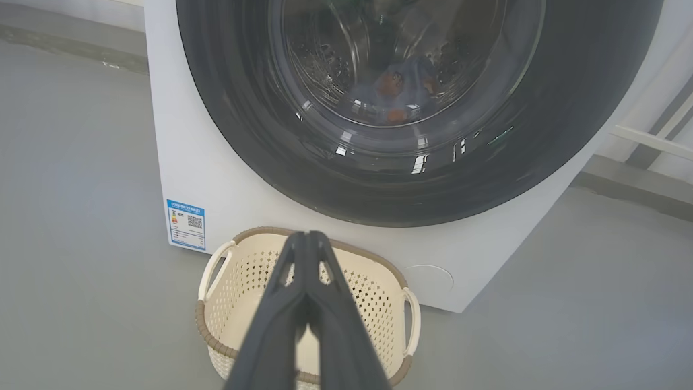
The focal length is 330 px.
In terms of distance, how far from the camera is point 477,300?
704 mm

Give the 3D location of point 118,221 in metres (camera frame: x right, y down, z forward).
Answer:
(-0.443, 0.053, 0.601)

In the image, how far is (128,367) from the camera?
42.7 centimetres

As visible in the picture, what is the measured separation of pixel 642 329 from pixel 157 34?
1.088 m

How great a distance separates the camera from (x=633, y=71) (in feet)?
1.047

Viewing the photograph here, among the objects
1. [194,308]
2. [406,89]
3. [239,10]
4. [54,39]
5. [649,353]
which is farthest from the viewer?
[54,39]

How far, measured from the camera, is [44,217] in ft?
1.815

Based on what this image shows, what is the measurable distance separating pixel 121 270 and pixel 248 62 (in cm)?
42.9

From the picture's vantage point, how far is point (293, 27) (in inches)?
14.66

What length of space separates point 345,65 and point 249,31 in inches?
4.80

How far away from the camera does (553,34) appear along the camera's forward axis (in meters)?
0.326

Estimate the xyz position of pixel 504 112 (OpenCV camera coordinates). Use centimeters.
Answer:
(17.3, -9.1, 37.2)

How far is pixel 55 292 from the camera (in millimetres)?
468

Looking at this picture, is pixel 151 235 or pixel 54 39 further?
pixel 54 39

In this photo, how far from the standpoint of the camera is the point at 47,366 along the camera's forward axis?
1.296 feet

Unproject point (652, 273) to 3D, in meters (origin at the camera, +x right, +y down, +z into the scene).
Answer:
(0.859, 0.221, 0.970)

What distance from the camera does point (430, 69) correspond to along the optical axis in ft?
1.299

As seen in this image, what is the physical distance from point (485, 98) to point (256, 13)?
0.916 ft

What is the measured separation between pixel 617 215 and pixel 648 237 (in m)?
0.112

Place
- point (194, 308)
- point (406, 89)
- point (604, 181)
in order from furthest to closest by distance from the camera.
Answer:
1. point (604, 181)
2. point (194, 308)
3. point (406, 89)

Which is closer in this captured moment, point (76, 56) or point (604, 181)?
point (76, 56)

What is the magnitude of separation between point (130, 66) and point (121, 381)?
0.969 meters

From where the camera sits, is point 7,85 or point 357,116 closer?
point 357,116
